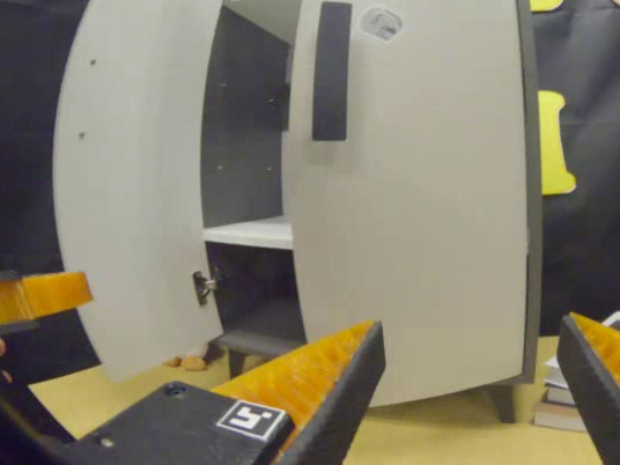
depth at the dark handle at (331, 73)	31.8 centimeters
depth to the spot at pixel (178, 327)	55.4 centimeters
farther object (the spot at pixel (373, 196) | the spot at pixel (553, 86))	the spot at pixel (553, 86)
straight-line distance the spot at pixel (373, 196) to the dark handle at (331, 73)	13.9 centimeters
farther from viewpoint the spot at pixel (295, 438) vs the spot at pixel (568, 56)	the spot at pixel (568, 56)
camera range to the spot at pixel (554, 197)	71.4 centimeters
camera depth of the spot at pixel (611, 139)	61.2 centimeters
